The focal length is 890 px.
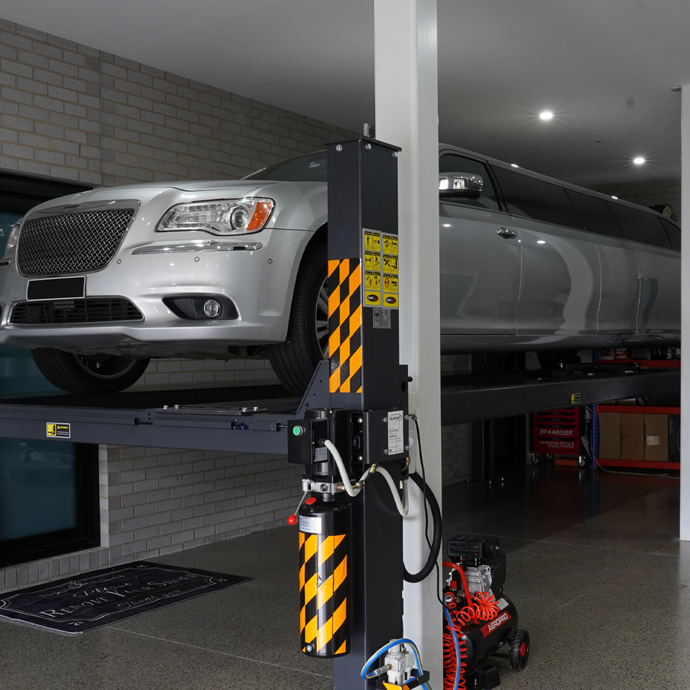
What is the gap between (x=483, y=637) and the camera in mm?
3616

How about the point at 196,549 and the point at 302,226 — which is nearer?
the point at 302,226

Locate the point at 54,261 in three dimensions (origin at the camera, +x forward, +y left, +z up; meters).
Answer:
(3.75, 1.23, 0.36)

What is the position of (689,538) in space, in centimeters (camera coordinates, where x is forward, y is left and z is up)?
(667, -256, -144)

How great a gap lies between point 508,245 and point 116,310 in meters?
2.37

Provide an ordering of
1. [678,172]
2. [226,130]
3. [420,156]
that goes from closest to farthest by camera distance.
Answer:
[420,156]
[226,130]
[678,172]

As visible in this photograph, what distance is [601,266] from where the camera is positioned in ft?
20.5

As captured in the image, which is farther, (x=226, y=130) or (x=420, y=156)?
(x=226, y=130)

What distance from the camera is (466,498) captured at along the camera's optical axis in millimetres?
8800

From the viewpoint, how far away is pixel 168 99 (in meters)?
6.40

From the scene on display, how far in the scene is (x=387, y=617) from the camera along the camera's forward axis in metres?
2.97

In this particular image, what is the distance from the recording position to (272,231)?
134 inches

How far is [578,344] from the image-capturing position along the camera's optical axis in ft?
20.6

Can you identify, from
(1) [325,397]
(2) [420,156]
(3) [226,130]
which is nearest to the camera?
(1) [325,397]

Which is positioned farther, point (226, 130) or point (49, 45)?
point (226, 130)

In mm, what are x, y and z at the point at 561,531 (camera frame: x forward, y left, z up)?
(6996, -1701, -1467)

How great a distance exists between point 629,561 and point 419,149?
147 inches

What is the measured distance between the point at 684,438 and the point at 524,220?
8.42 ft

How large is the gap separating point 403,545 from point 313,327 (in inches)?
37.4

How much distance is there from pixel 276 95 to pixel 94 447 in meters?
3.07

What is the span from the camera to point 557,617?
15.4ft

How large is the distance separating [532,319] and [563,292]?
52cm

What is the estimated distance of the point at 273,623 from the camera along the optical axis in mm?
4595
